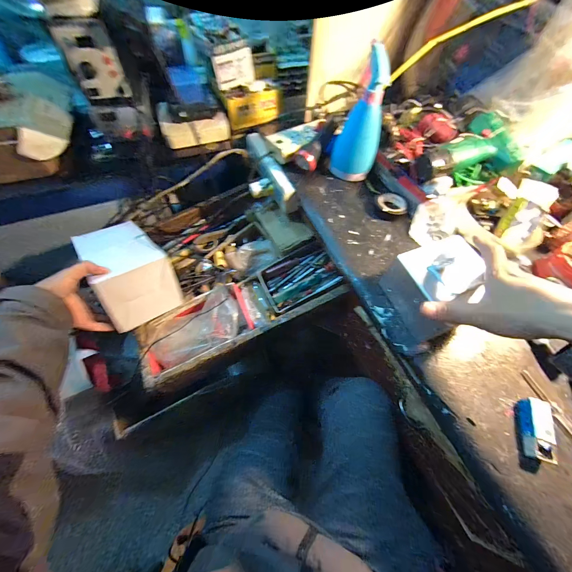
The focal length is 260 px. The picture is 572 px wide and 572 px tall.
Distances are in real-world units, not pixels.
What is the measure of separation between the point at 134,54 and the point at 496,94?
68.2cm

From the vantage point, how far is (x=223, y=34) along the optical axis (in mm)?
509

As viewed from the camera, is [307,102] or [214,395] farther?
[214,395]

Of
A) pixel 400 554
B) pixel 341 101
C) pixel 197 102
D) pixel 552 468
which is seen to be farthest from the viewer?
pixel 341 101

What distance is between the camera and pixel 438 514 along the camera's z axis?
480 millimetres

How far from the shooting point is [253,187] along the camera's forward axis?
562mm

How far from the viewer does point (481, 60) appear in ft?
1.700

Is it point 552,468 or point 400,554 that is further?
point 400,554

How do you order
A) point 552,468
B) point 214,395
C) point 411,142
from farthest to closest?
point 214,395 > point 411,142 > point 552,468

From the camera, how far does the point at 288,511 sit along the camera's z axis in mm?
447

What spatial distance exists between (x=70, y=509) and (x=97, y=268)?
0.569 meters

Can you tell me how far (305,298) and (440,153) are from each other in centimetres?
34.5

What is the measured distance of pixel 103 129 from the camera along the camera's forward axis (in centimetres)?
55.0

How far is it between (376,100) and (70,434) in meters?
0.977

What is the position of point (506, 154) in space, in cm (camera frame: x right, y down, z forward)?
(38.7, -23.1, 45.4)

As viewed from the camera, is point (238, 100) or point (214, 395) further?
point (214, 395)

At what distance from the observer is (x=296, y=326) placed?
886 mm

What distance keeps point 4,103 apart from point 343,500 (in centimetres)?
96.9

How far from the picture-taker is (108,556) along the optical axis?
24.60 inches

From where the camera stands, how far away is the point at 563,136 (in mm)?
494

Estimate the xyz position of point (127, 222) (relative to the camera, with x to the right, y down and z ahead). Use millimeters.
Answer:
(-367, -146, 599)

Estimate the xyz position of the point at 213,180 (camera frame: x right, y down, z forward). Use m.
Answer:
(-0.211, -0.308, 0.757)

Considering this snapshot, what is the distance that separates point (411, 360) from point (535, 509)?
18.9 cm
